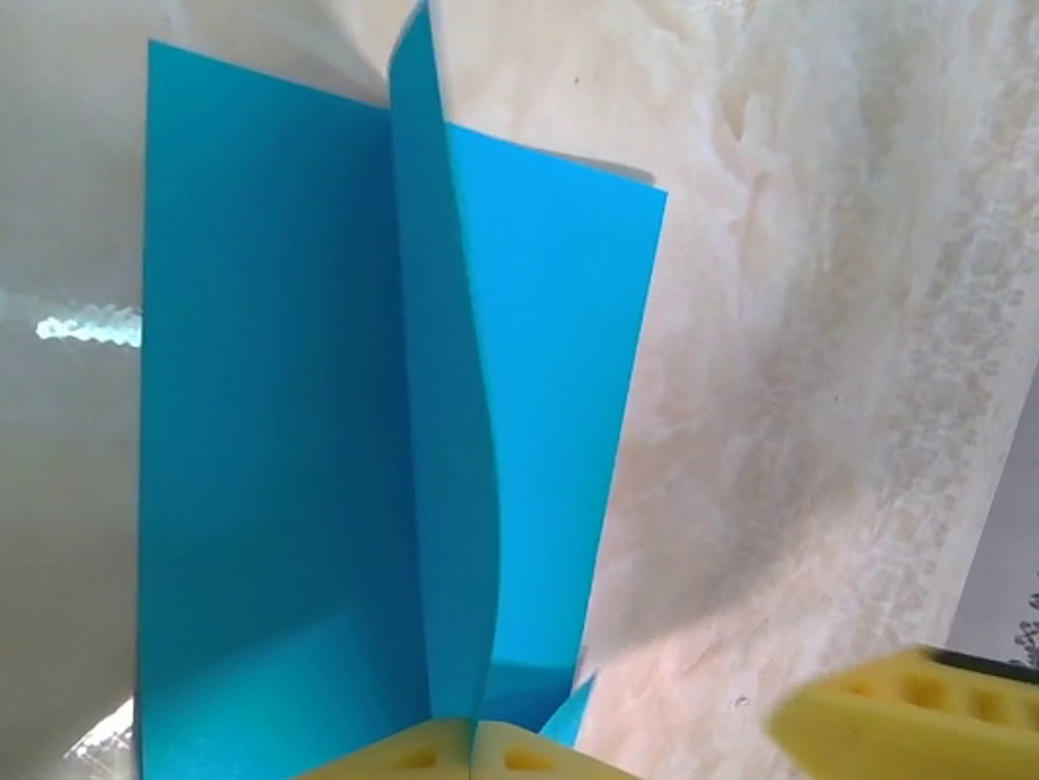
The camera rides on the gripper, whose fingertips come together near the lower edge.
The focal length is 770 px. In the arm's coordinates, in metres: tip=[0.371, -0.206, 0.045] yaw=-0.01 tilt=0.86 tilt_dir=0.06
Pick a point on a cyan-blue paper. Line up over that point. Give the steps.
Cyan-blue paper: at (393, 298)
Where the gripper would land: (320, 662)
Error right in the picture ≈ 0.015 m
Error up in the picture ≈ 0.050 m
Picture right, in the arm's axes = (cos(yaw), sin(yaw)) = (cos(-0.01), sin(-0.01)) = (1.000, -0.010)
Picture up, in the arm's axes = (-sin(yaw), cos(yaw)) = (0.010, 1.000)
Move = error right × picture right + error up × picture up = 0.015 × (1.000, -0.010) + 0.050 × (0.010, 1.000) = (0.015, 0.050) m
Target = tip + move = (0.371, -0.206) + (0.015, 0.050) = (0.386, -0.156) m
Distance to move = √(0.015² + 0.050²) = 0.052 m
Lined up already (within 0.02 m)? 0.052 ≥ 0.02, so no
